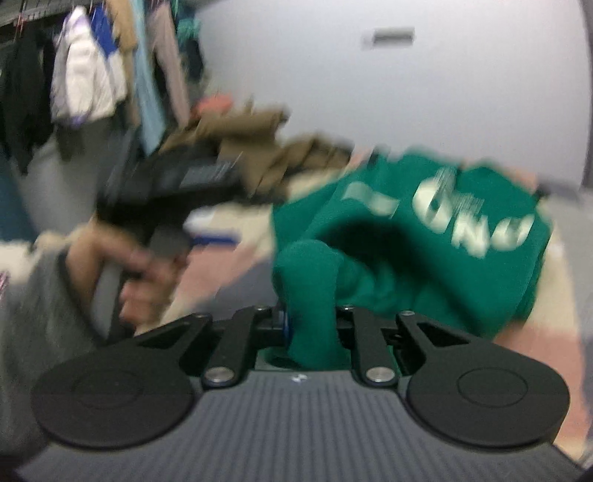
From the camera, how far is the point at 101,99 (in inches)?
40.92

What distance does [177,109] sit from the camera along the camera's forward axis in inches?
59.89

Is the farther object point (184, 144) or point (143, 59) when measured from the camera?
point (143, 59)

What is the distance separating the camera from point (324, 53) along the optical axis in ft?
5.210

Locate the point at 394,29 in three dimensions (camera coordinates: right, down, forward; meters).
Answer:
(0.592, -1.286, 1.294)

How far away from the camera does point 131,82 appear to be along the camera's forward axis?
4.044 ft

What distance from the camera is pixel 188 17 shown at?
162.8 cm

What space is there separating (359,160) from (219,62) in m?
1.881

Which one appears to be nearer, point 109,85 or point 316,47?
point 109,85

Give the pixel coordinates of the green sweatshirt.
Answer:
(426, 237)

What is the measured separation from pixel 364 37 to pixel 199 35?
4.965 feet

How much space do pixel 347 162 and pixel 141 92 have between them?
1377mm

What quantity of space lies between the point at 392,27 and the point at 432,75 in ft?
1.312

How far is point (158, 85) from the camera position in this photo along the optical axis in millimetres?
1487

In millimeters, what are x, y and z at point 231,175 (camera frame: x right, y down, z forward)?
(-51, -44, 199)

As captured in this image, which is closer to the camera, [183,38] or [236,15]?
[183,38]

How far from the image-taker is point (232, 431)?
0.040m

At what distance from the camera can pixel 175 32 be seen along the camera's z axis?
4.416ft
